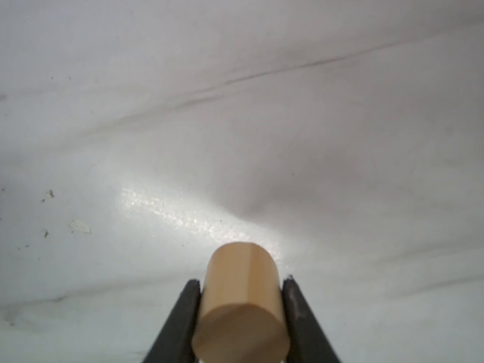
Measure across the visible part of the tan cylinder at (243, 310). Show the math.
True size ~ 2.7 cm
Edge pixels: (201, 302), (284, 319)
Size in the image = sqrt((284 - 201)**2 + (319 - 302)**2) = 85 px
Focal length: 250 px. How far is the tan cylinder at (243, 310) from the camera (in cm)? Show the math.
Depth = focal length * true size / size in the image = 250 * 2.7 / 85 = 7.9 cm
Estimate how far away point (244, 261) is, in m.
0.09
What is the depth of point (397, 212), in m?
0.13
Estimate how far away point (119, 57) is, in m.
0.13
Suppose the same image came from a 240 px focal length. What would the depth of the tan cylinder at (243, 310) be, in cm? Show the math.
Depth = focal length * true size / size in the image = 240 * 2.7 / 85 = 7.6 cm
